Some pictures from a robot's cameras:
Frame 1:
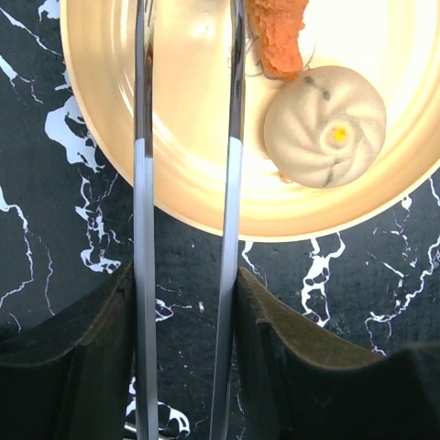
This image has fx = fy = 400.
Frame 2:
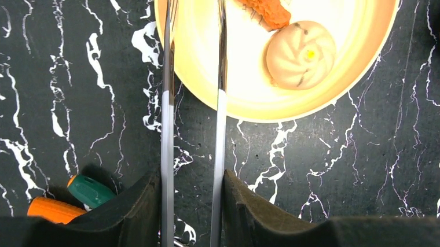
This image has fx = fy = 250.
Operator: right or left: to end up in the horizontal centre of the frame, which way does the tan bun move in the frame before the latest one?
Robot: left
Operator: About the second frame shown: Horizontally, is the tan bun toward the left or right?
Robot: right
